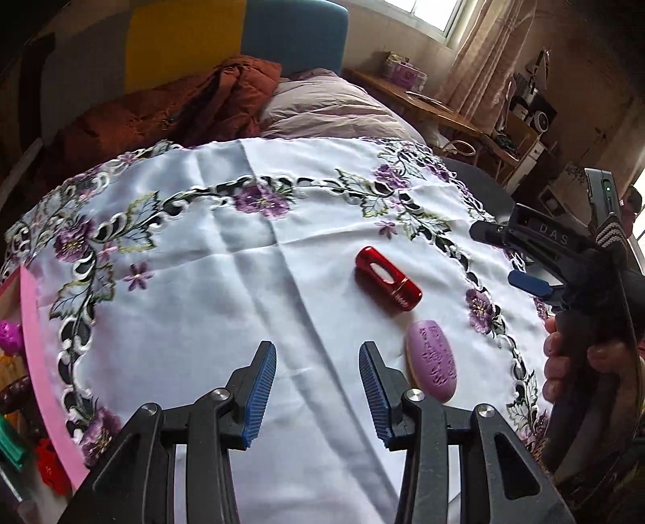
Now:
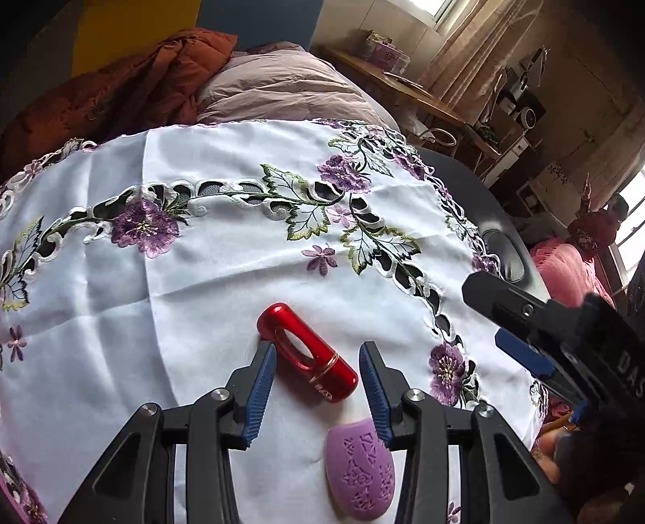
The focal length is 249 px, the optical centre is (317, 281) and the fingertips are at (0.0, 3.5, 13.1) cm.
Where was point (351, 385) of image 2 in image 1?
[418, 297]
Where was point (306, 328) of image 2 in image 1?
[388, 261]
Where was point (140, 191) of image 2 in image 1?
[255, 178]
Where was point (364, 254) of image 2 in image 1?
[413, 228]
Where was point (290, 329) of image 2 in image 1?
[377, 261]
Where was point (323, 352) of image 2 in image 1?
[399, 276]
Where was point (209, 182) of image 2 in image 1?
[302, 178]
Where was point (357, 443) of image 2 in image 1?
[429, 332]
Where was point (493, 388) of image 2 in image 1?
[517, 330]
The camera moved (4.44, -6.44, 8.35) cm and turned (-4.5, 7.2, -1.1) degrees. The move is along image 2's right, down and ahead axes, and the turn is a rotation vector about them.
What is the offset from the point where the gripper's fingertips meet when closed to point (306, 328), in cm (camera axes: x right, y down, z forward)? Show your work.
Match in image 1: (388, 261)
Lens distortion: small
With the camera's turn undone = (388, 261) rotated by (4.5, -7.2, 1.1) degrees = (356, 243)
Shift in y = 243 - 328 = -85 px
Pixels from centre = 243 - 281 = -38 px
Depth = (focal length * move down - pixels from centre * move ahead) / shift = (249 * (-6.44) - (-38) * 8.35) / (-85) = (-1603.56 - (-317.3)) / (-85) = -1286.26 / (-85) = 15.1 cm
Right of the camera = (x - centre x) * depth / focal length = (306 - 317) * 15.1 / 249 = -0.7 cm
Down from the camera = (y - centre y) * depth / focal length = (328 - 281) * 15.1 / 249 = 2.9 cm
Offset = (right, down, depth) - fingertips = (-0.7, 2.9, 15.1) - (0.0, 3.5, 13.1) = (-0.7, -0.6, 2.0) cm
Between the fingers? no
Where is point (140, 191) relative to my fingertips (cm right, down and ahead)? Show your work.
Match in image 1: (255, 178)
Lens distortion: too large to triangulate
Depth by eye ≈ 15.9 cm
Right of the camera ≈ -14.7 cm
Down from the camera ≈ -7.6 cm
Offset = (right, down, depth) - fingertips = (-14.7, -7.6, 15.9) - (0.0, 3.5, 13.1) = (-14.7, -11.1, 2.8) cm
Between the fingers? no
